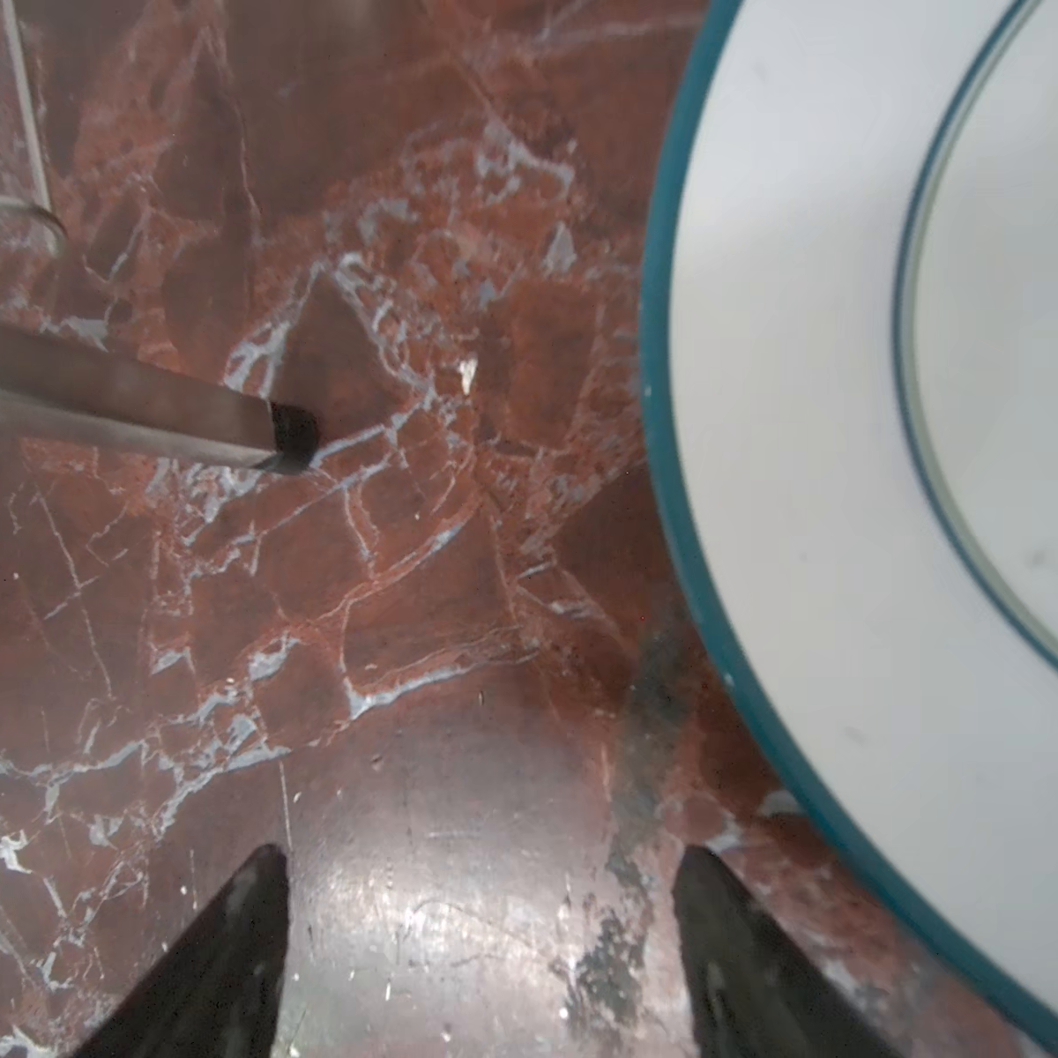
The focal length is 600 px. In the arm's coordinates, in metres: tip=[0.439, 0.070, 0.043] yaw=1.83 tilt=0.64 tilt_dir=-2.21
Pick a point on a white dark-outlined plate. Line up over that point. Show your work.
White dark-outlined plate: pixel (1023, 458)
Spot straight below the gripper: (531, 798)
Gap right in the image ≈ 0.077 m
Gap up in the image ≈ 0.061 m
Image right, in the arm's axes = (cos(yaw), sin(yaw)) = (cos(1.83), sin(1.83)) = (-0.256, 0.967)
Image up, in the arm's axes = (-sin(yaw), cos(yaw)) = (-0.967, -0.256)
Move = gap right * image right + gap up * image up = 0.077 * (-0.256, 0.967) + 0.061 * (-0.967, -0.256) = (-0.079, 0.059) m
Target = tip + move = (0.439, 0.070) + (-0.079, 0.059) = (0.360, 0.129) m
Distance to move = sqrt((-0.079)^2 + 0.059^2) = 0.099 m
Lined up already (within 0.02 m)? 0.099 >= 0.02, so no
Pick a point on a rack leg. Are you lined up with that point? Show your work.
Rack leg: pixel (108, 402)
Spot straight below the gripper: (531, 798)
Gap right in the image ≈ -0.055 m
Gap up in the image ≈ 0.072 m
Image right, in the arm's axes = (cos(yaw), sin(yaw)) = (cos(1.83), sin(1.83)) = (-0.256, 0.967)
Image up, in the arm's axes = (-sin(yaw), cos(yaw)) = (-0.967, -0.256)
Move = gap right * image right + gap up * image up = -0.055 * (-0.256, 0.967) + 0.072 * (-0.967, -0.256) = (-0.056, -0.072) m
Target = tip + move = (0.439, 0.070) + (-0.056, -0.072) = (0.383, -0.002) m
Distance to move = sqrt((-0.056)^2 + (-0.072)^2) = 0.091 m
Lined up (within 0.02 m)? 0.091 >= 0.02, so no
